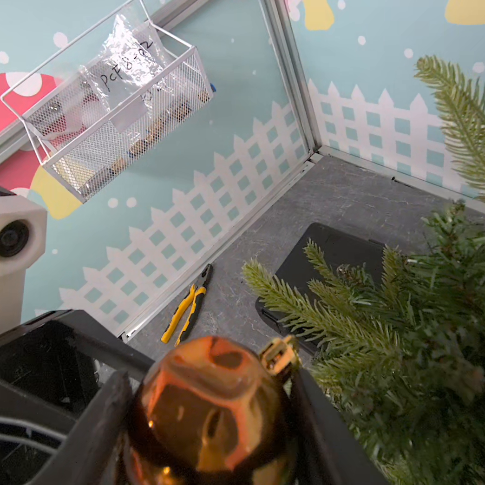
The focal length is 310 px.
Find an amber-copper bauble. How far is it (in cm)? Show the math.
Position in the image: (210, 441)
Edges: (128, 420), (288, 420)
Size in pixels = 288 - 128 = 160 px
Real size ~ 3.7 cm
Depth = focal length * real size / size in pixels = 310 * 3.7 / 160 = 7.2 cm
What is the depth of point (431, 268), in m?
0.16
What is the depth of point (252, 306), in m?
0.59
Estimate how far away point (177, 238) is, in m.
0.74
